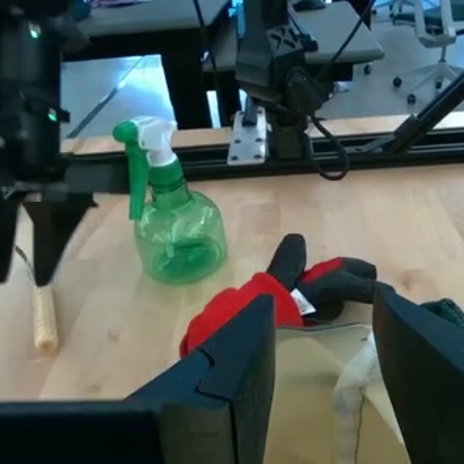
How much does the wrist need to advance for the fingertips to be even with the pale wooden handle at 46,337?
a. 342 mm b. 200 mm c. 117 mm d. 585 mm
b
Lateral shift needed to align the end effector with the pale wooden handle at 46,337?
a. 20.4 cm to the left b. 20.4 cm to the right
a
